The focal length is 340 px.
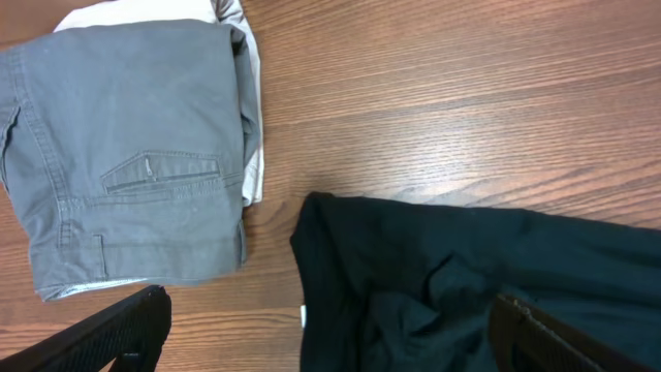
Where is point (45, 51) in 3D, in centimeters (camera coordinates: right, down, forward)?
(-27.0, -12.8, 31.4)

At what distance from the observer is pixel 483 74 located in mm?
372

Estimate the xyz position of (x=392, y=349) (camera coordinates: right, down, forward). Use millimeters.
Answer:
(64, 170, 347)

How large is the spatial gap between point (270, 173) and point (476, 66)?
0.867ft

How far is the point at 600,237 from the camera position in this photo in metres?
0.345

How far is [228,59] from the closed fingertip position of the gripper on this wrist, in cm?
26.6

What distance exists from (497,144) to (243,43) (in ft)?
0.945

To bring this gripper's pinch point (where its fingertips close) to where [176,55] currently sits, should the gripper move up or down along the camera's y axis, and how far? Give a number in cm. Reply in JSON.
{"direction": "up", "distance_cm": 15.1}

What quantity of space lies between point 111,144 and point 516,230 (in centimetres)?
41.9

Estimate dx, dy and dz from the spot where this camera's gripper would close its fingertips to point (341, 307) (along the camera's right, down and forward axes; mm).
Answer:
(11, 101, 279)

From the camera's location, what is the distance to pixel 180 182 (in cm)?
30.9

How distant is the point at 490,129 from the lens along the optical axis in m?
0.369

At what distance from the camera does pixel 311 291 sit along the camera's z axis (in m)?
0.380

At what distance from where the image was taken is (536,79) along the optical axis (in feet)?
1.198

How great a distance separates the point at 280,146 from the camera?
15.62 inches

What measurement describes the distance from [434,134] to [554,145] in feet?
0.417

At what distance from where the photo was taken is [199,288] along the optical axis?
400 mm

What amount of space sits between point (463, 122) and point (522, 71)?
0.085 meters

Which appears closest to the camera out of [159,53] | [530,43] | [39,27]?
[159,53]

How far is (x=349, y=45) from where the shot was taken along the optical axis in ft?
1.288

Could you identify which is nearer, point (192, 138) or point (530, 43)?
point (192, 138)

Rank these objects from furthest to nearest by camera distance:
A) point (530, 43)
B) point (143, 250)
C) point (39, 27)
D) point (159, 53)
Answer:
point (39, 27), point (530, 43), point (143, 250), point (159, 53)

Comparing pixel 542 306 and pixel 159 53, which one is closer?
pixel 159 53

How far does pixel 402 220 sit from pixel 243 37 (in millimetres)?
250

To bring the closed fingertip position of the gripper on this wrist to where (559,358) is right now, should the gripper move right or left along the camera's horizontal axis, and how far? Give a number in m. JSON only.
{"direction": "right", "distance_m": 0.047}

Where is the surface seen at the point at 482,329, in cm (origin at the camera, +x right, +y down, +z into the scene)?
(15.4, 14.5, 33.9)
